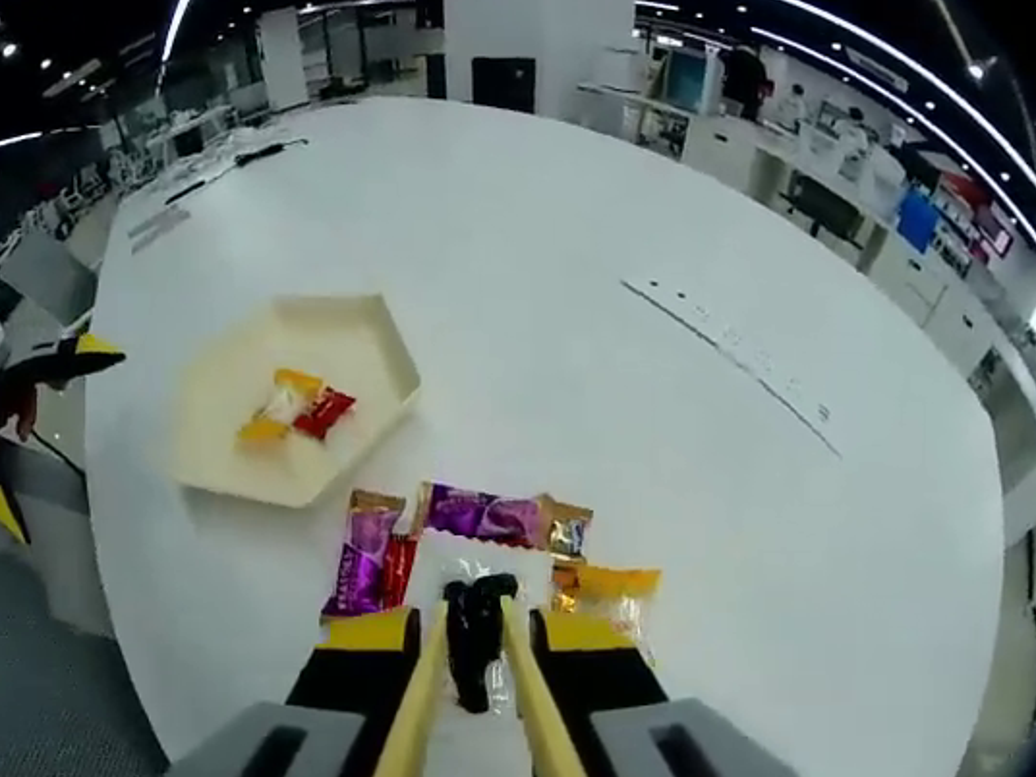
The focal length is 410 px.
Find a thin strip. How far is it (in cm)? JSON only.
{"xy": [737, 346], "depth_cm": 34.8}
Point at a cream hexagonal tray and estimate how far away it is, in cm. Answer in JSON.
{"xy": [374, 335], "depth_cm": 33.3}
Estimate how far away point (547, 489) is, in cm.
26.3
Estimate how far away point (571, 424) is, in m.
0.293
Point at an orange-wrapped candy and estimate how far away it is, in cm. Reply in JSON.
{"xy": [275, 414], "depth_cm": 27.3}
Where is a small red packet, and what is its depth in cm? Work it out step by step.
Location: (325, 414)
Endpoints: (305, 433), (345, 393)
Size in the image = sqrt((345 - 305)^2 + (433 - 393)^2) = 57 px
True size: about 4.2 cm
Depth = focal length * true size / size in the image = 410 * 4.2 / 57 = 30.2 cm
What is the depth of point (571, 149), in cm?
70.0
